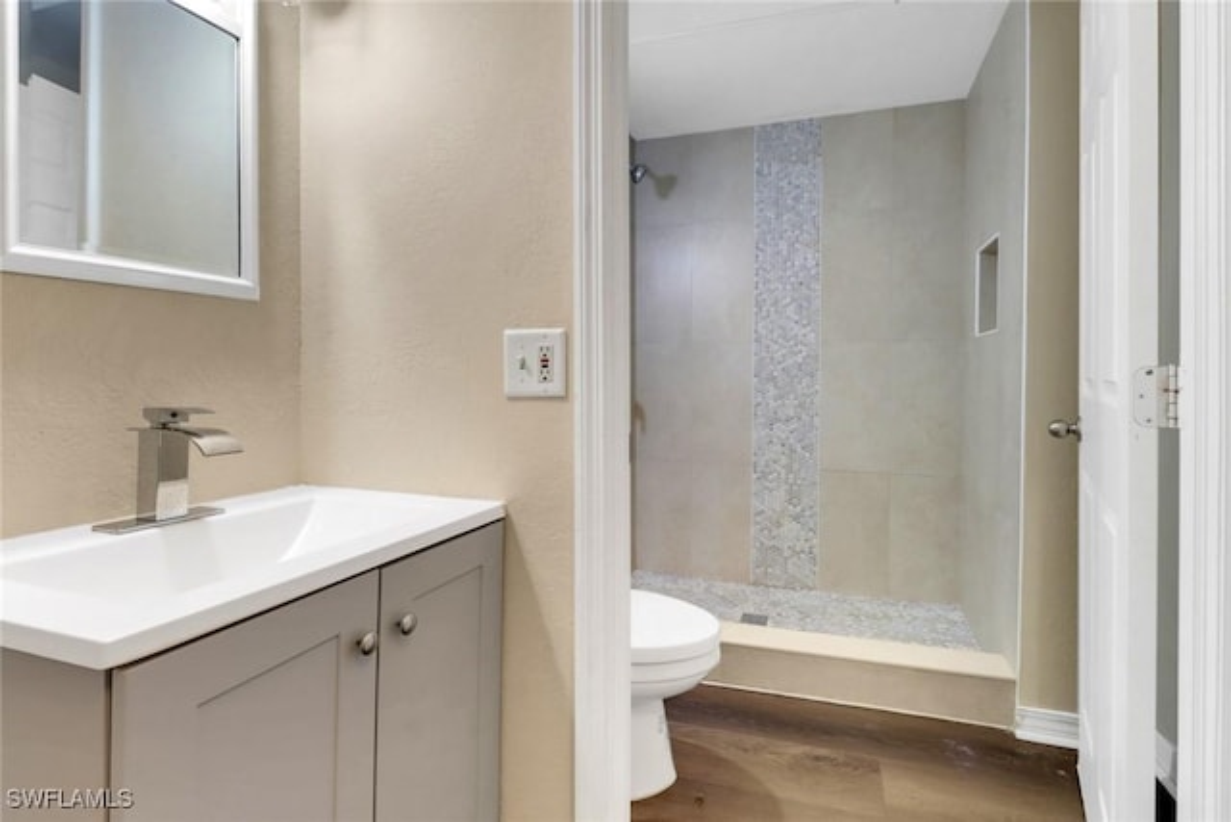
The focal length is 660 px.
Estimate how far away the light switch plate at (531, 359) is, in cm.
117.3
